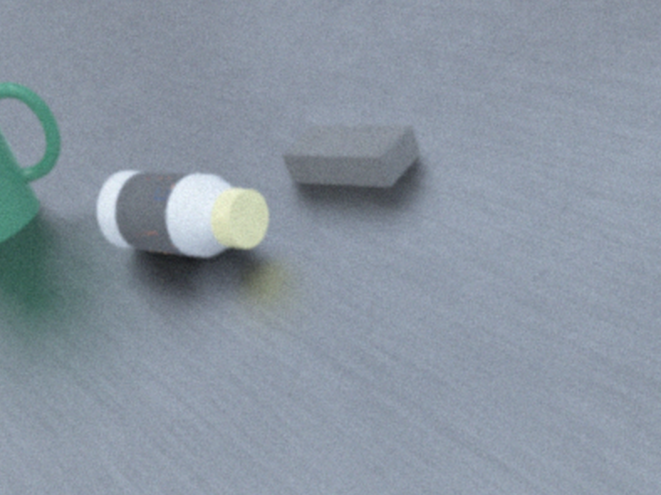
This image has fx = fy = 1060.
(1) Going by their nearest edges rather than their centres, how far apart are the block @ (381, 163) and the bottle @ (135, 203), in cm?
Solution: around 4.4 cm
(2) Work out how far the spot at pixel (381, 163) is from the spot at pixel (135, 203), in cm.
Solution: around 13.3 cm
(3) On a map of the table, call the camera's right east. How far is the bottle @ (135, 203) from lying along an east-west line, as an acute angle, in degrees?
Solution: around 34°
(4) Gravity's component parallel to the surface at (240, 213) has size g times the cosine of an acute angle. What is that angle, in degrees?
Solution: around 0°
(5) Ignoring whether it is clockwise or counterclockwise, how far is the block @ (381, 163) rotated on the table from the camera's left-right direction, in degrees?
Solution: around 34°
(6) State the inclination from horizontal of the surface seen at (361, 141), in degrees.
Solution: around 0°
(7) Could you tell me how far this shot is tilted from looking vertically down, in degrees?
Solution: around 60°
